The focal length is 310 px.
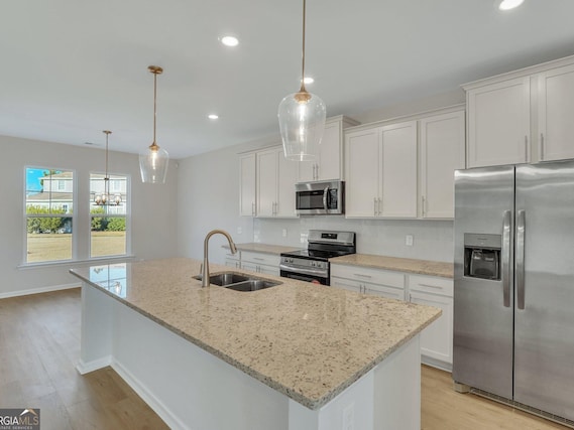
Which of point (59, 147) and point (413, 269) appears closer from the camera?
point (413, 269)

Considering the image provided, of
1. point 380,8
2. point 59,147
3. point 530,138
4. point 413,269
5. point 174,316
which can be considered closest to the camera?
point 174,316

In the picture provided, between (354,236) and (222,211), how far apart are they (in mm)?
2955

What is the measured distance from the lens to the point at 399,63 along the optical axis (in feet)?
8.27

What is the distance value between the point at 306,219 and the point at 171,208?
399 cm

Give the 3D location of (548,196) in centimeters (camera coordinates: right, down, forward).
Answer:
(177, -12, 201)

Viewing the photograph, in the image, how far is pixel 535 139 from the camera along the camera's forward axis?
2.24 metres

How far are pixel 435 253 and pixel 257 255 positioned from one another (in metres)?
2.23

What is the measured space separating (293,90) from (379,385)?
2.71m

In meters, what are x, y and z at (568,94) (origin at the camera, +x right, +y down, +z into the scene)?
(2.00, -0.86, 2.10)

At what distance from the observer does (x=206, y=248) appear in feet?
6.76

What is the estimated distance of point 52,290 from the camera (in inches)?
223

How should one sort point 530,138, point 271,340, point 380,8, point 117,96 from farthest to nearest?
point 117,96 > point 530,138 > point 380,8 > point 271,340

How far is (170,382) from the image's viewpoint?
205 cm

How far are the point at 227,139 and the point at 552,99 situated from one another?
4.26m

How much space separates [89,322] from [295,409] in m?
2.59

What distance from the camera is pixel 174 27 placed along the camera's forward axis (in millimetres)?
2106

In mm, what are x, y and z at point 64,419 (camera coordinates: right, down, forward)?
(-1531, 1410, 2175)

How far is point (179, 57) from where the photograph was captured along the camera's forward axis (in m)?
2.51

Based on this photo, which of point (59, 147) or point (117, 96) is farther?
point (59, 147)

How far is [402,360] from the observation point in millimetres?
1406

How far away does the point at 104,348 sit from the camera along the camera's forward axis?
2.86m
